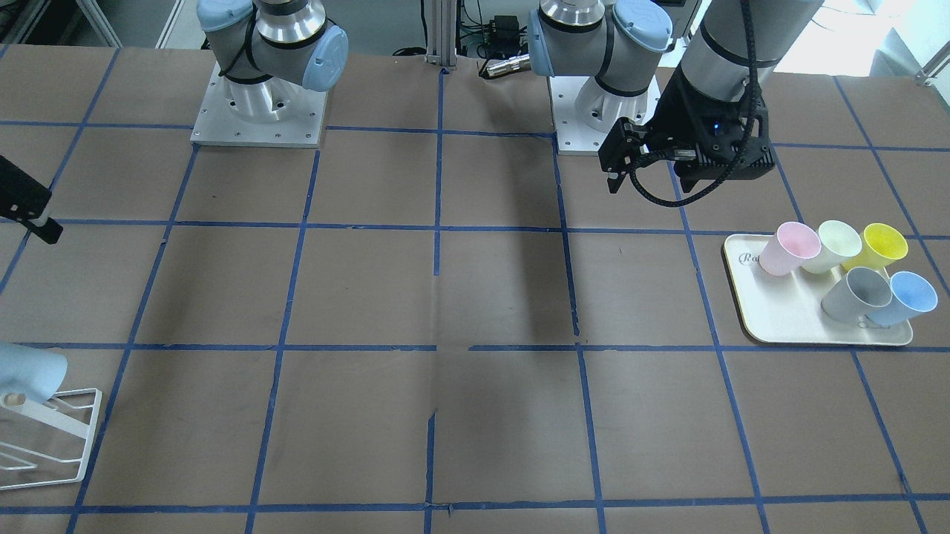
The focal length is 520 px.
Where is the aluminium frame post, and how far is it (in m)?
(441, 15), 1.090 m
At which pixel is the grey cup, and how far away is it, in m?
(862, 291), 0.886 m
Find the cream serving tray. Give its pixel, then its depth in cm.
(785, 309), 91.5 cm
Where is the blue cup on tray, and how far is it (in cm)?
(912, 296), 88.3 cm
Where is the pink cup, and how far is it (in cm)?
(793, 243), 93.4 cm
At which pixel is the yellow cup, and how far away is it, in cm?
(882, 245), 93.4 cm
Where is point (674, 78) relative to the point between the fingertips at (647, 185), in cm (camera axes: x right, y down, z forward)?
-2.2, -7.6, -14.2
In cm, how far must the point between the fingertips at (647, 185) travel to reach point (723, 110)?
16.3
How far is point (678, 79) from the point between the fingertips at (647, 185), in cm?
16.6
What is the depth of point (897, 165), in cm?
110.0
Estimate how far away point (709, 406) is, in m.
0.829
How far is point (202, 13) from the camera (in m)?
0.890
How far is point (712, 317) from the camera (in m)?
0.904
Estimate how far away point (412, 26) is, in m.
2.298
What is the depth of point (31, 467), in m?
0.727
